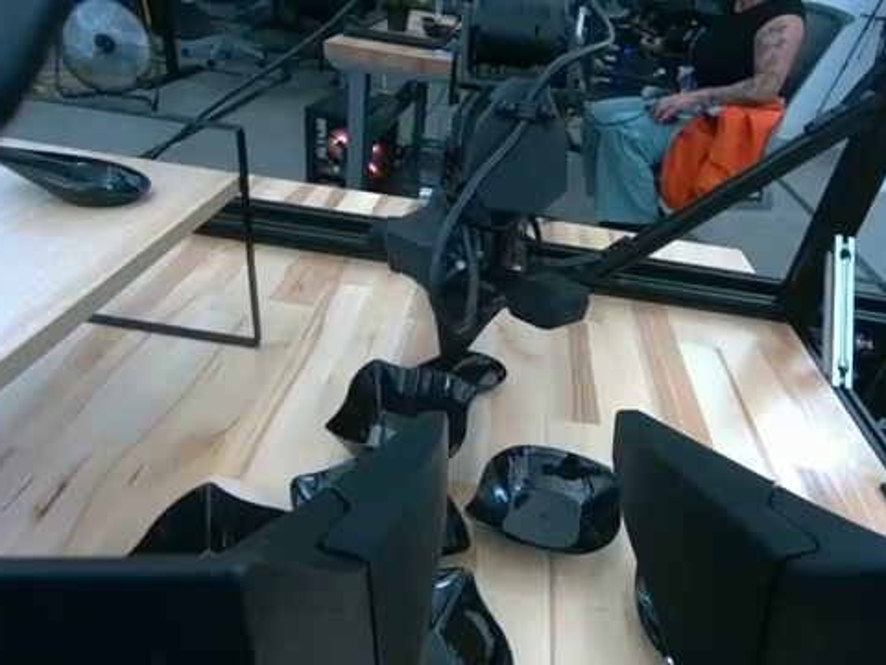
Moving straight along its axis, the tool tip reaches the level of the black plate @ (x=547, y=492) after 22.5 centimetres.
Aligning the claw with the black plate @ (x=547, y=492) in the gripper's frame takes 3.1 centimetres right and 16.4 centimetres down.
